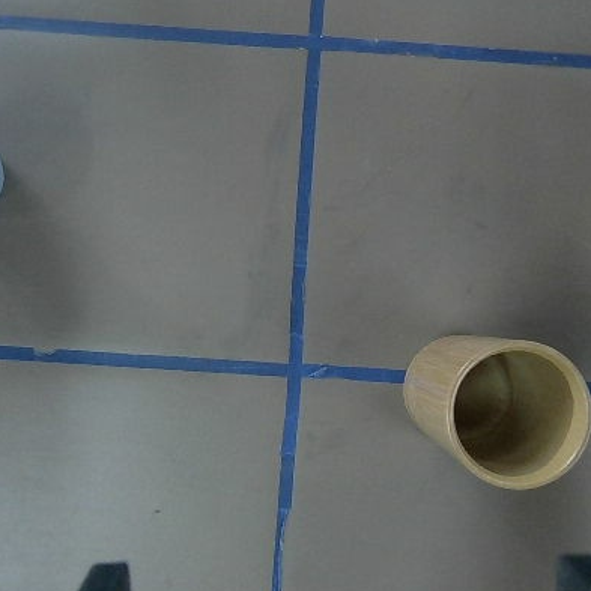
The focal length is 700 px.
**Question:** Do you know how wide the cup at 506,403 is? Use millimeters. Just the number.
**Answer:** 80

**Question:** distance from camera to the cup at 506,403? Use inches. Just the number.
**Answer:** 19.6

